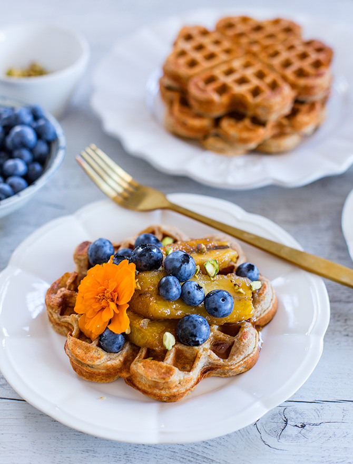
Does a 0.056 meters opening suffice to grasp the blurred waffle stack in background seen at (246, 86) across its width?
no

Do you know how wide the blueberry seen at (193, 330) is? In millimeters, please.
17 millimeters

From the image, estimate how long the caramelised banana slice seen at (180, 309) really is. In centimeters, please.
6.2 centimeters

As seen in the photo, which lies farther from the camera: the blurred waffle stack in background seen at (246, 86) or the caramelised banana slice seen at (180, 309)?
the blurred waffle stack in background

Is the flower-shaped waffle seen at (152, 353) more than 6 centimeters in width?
yes

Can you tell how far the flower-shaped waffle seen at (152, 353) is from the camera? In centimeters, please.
33.9 centimeters

